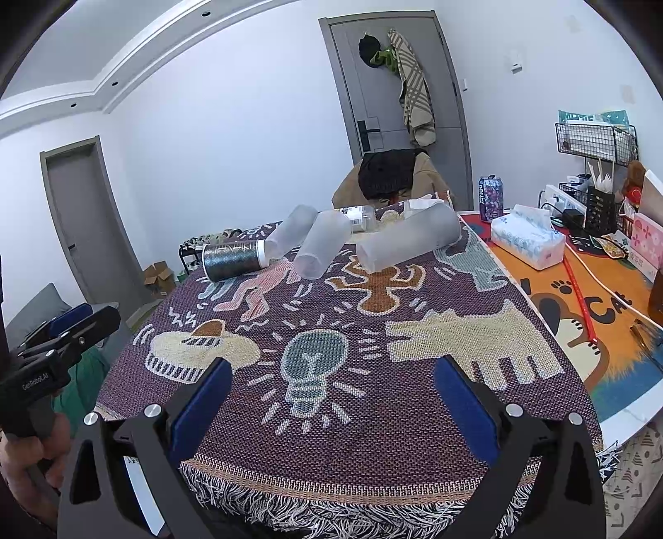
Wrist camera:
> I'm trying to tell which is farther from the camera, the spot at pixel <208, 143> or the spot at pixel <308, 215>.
spot at pixel <208, 143>
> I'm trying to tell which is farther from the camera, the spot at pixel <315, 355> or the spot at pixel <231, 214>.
spot at pixel <231, 214>
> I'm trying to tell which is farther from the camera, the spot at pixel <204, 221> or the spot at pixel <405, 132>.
spot at pixel <204, 221>
